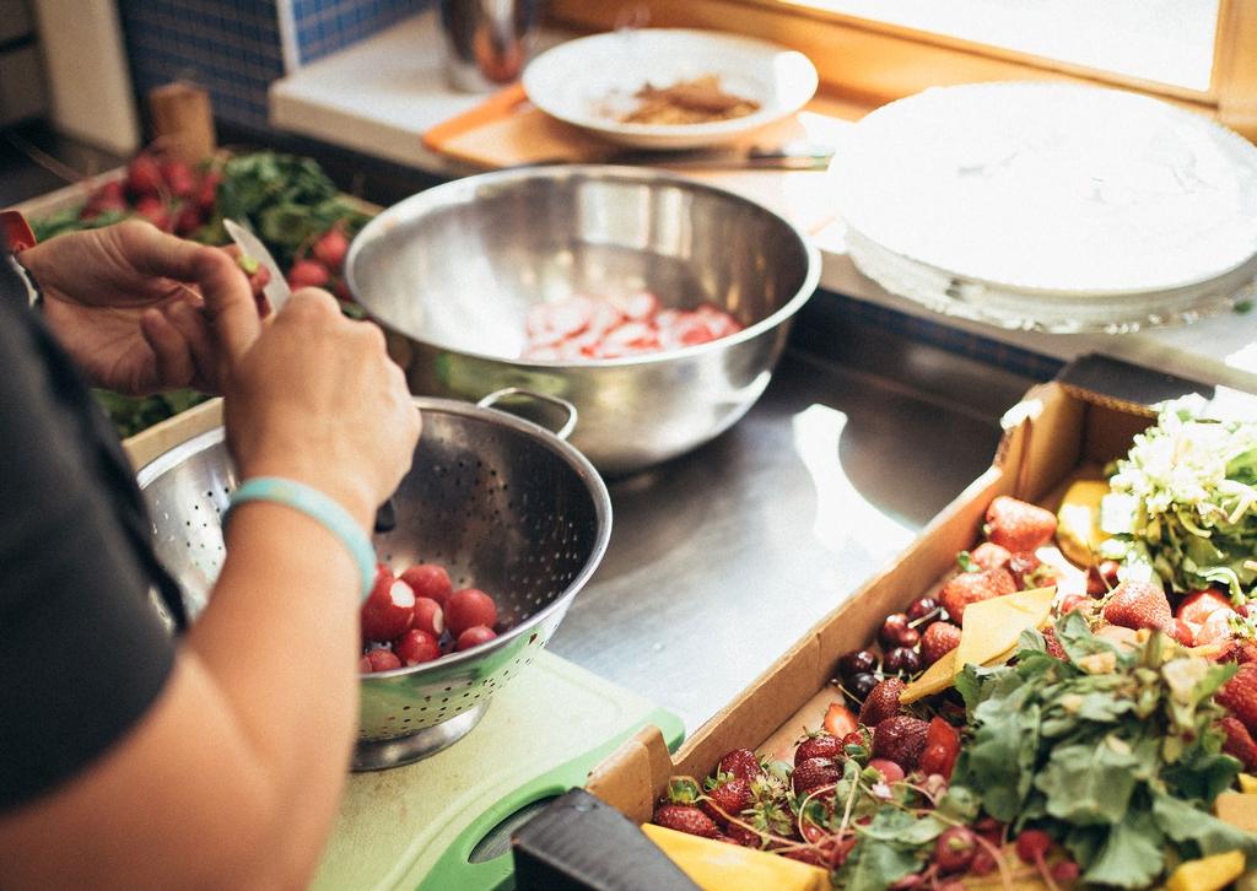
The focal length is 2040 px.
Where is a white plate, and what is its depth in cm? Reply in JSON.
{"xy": [667, 61], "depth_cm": 167.1}
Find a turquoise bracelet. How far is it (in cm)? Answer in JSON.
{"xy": [314, 512], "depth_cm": 89.8}
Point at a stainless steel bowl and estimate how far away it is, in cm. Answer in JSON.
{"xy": [443, 519], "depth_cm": 129.5}
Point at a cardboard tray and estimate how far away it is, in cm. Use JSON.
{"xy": [807, 671], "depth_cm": 120.4}
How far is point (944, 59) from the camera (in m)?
1.576
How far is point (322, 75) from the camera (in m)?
1.758
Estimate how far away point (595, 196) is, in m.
1.526
